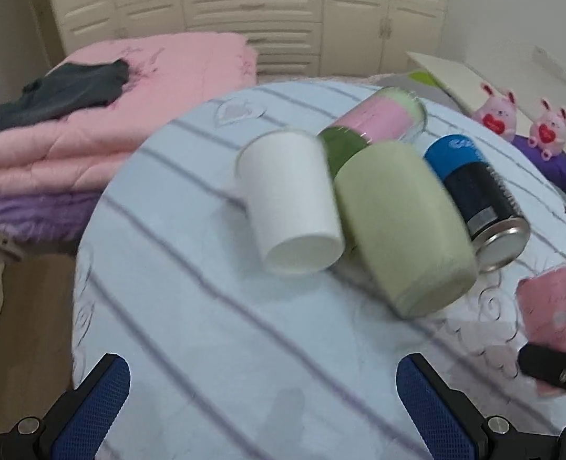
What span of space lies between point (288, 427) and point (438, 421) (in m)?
0.105

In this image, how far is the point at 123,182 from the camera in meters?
0.294

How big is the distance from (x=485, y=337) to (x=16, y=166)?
1100 millimetres

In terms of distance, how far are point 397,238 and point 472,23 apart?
1951 millimetres

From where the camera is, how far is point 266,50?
5.731 feet

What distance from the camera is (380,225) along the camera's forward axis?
19.5cm

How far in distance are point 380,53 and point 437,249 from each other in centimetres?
205.3

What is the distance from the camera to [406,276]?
176 millimetres

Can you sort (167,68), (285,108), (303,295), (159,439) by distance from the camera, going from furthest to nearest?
(167,68)
(285,108)
(303,295)
(159,439)

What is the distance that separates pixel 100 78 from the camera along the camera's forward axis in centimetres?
76.7

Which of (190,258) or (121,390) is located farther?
(190,258)

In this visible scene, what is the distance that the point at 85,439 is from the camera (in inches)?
2.50

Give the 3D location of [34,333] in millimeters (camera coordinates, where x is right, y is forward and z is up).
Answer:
(-469, 459, -184)

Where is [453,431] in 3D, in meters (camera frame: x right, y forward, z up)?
(0.047, 0.065, -0.051)

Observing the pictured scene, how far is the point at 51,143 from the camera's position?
68.3cm

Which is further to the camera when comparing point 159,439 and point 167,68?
point 167,68

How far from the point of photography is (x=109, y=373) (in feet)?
0.281

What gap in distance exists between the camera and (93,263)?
22.8 centimetres

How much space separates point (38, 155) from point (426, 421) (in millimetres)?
986

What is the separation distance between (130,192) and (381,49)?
201.4 centimetres

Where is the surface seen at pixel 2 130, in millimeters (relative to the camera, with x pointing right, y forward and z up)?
(-843, 682, 340)

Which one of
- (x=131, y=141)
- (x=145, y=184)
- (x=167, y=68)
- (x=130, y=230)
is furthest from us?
(x=167, y=68)

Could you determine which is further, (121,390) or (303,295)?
(303,295)
